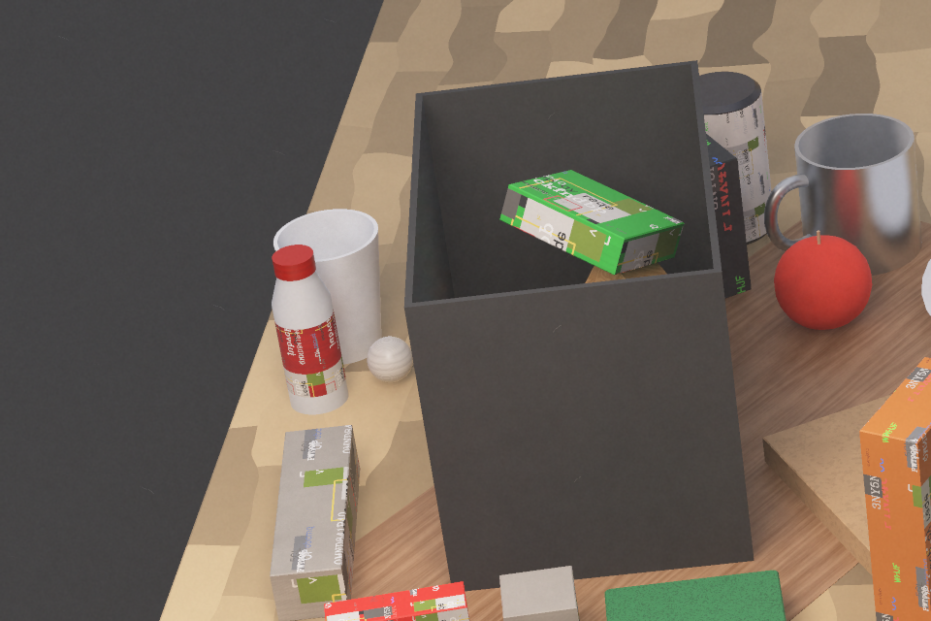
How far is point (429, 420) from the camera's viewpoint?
2078 mm

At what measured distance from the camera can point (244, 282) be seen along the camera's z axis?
3.911 metres

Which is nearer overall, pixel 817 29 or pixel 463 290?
pixel 463 290

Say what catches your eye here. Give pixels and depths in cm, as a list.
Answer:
- bottle [306,333]: 232.9 cm
- box [315,522]: 217.2 cm

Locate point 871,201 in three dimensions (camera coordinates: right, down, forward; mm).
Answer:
(299, -80, 2394)

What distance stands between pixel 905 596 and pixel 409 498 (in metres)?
0.406

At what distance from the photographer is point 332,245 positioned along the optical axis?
2438 mm

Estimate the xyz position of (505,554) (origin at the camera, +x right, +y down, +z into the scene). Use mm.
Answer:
(26, 160, 2130)

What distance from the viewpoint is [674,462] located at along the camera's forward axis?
2.092 metres

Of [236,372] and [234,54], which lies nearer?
[236,372]

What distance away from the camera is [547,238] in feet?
7.170

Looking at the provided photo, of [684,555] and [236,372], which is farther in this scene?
[236,372]

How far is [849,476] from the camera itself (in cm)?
216.1

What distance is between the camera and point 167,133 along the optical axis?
14.073ft

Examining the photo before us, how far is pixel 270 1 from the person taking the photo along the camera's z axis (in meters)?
4.609

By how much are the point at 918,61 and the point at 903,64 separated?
0.044ft

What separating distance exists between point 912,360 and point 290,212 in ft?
5.985

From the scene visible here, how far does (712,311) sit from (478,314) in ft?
0.481
